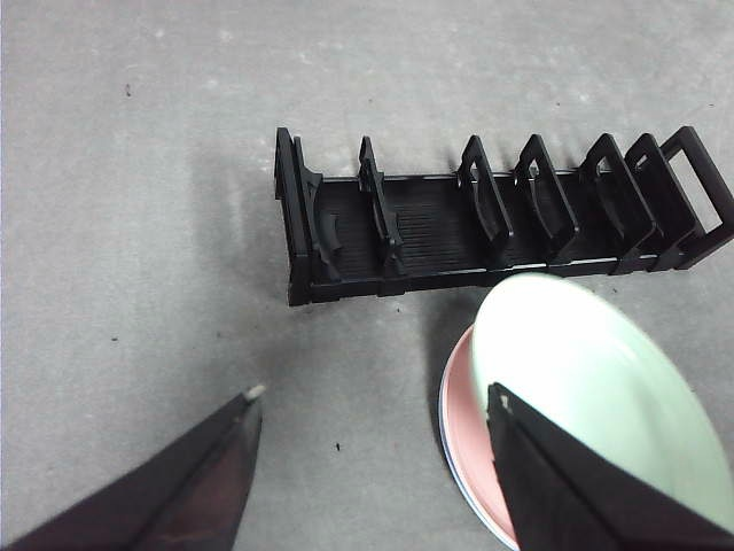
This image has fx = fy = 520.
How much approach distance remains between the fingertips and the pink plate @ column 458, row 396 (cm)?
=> Approximately 23.3 centimeters.
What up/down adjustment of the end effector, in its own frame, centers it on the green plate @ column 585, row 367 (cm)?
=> 13.0 centimeters down.
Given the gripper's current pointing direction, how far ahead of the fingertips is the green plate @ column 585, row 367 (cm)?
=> Approximately 23.7 centimeters.
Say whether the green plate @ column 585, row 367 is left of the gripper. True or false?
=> False.
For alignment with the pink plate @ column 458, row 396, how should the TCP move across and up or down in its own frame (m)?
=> 0.062 meters to the right, then 0.153 meters down.
